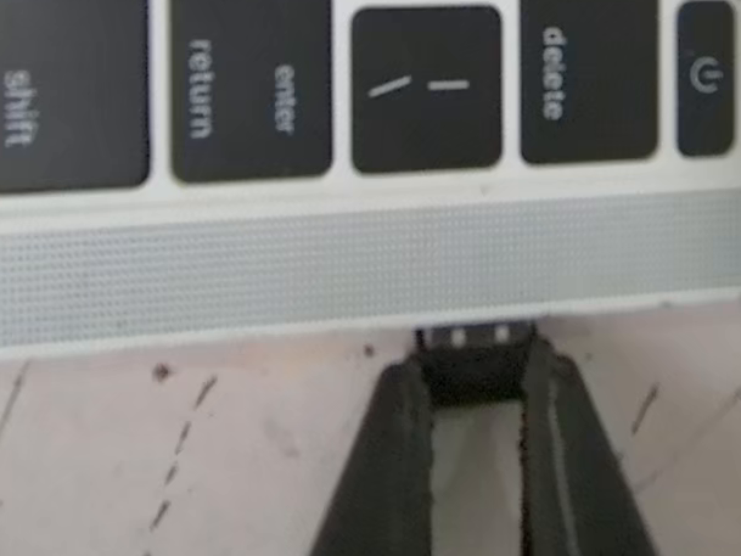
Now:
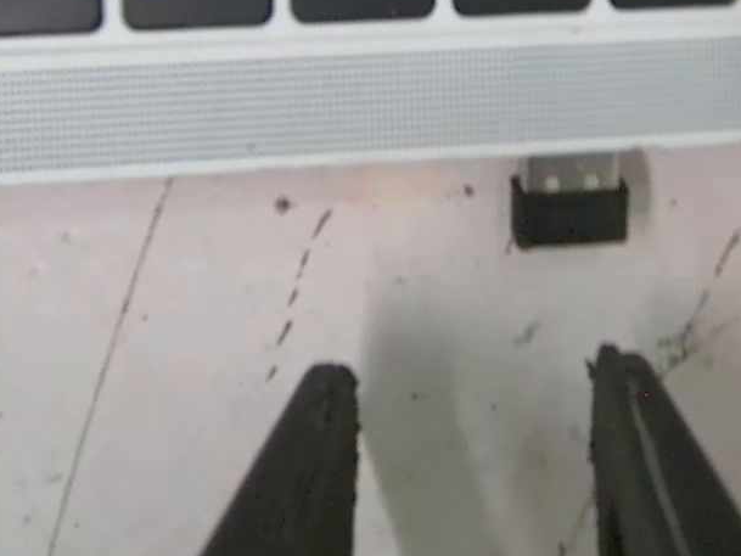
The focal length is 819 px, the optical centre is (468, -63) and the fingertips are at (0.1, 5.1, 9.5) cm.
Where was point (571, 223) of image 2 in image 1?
[481, 375]
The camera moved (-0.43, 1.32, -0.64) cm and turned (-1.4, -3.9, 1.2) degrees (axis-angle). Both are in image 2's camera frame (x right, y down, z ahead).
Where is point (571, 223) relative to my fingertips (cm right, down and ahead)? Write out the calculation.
Match in image 1: (481, 375)
Lens distortion: small
Without the rotation = (481, 375) rotated by (1.4, 3.9, -1.2) degrees = (545, 350)
Shift in y = 350 - 223 = 127 px
Pixels from centre = 350 - (-63) = 413 px
Depth = (focal length × move down - pixels from centre × move ahead) / shift = (819 × 1.32 - 413 × (-0.64)) / 127 = (1081.08 - (-264.32)) / 127 = 1345.4 / 127 = 10.6 cm
Right of the camera ≈ 1.3 cm
Down from the camera ≈ 3.5 cm
From the fingertips = (right, down, depth) - fingertips = (1.3, 3.5, 10.6) - (0.1, 5.1, 9.5) = (1.2, -1.6, 1.1) cm
Between the fingers? no
